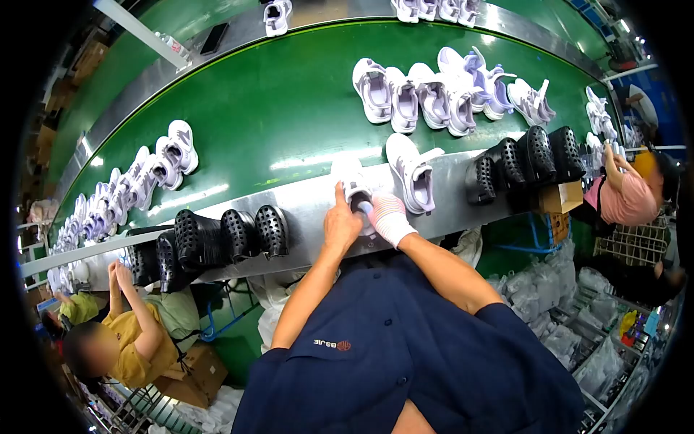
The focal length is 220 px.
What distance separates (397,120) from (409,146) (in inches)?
3.79

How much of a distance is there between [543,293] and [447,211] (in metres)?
1.326

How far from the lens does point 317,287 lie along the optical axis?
382mm

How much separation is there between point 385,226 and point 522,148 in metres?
0.441

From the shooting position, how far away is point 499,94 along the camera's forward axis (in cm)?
56.0

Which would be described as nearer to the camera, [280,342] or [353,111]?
[280,342]

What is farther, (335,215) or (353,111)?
(353,111)

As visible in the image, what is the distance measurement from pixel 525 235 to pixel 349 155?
61.27 inches

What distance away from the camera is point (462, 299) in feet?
1.096

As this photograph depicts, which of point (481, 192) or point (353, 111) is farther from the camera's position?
point (353, 111)

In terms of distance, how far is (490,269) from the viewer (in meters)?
1.493

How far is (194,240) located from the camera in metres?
0.384

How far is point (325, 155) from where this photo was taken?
609mm

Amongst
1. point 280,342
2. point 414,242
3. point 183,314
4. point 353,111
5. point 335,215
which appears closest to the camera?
point 280,342

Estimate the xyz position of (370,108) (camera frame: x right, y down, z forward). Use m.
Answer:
(0.041, -0.308, 0.563)

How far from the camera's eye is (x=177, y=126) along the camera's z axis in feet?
1.711

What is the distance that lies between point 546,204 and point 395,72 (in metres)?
0.717

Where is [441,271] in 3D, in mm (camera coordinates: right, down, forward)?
(154, 92, 368)

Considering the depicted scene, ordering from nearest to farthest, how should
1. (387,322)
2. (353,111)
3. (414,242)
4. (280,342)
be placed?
(387,322) → (280,342) → (414,242) → (353,111)

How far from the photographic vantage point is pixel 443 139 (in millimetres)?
628

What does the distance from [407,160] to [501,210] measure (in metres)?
0.391

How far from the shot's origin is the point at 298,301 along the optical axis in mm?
365

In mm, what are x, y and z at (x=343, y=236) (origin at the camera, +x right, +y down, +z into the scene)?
(-25, 34, 449)
